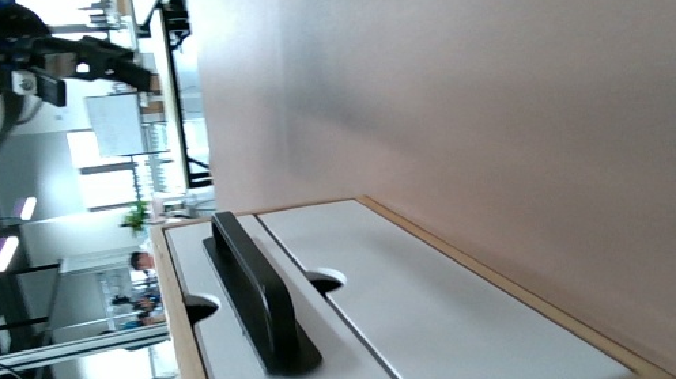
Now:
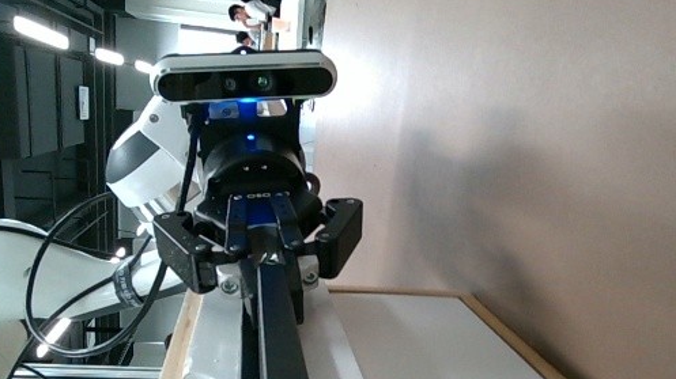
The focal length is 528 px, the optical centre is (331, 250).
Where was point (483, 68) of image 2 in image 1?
[339, 14]
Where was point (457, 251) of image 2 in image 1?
[346, 165]
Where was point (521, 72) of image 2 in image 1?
[367, 17]
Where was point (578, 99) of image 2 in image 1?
[407, 36]
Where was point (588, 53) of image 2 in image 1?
[407, 2]
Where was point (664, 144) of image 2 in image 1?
[459, 65]
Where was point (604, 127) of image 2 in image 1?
[425, 55]
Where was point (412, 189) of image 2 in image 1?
[301, 120]
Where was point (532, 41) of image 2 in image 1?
out of view
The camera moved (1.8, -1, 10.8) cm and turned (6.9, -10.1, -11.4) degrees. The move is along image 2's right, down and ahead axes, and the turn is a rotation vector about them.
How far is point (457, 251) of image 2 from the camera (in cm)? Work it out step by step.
Same point in image 1: (346, 165)
Lens distortion: small
Corrected for the turn = (346, 165) rotated by (-6.9, 10.1, 11.4) degrees = (450, 242)
Shift in y = 242 - 251 = -9 px, too small to triangulate
Estimated depth ≈ 43.6 cm
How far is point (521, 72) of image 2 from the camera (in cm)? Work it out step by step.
Same point in image 1: (367, 17)
Lens distortion: small
Corrected for the turn = (367, 17) rotated by (-6.9, 10.1, 11.4) degrees = (498, 103)
Shift in y = 103 - 72 = 31 px
Pixels from centre = 103 - 250 = -147 px
Depth = (focal length · move down - pixels from centre · move ahead) / shift = (528 · (-1) - (-147) · 10.8) / 31 = (-528 - (-1587.6)) / 31 = 1059.6 / 31 = 34.2 cm
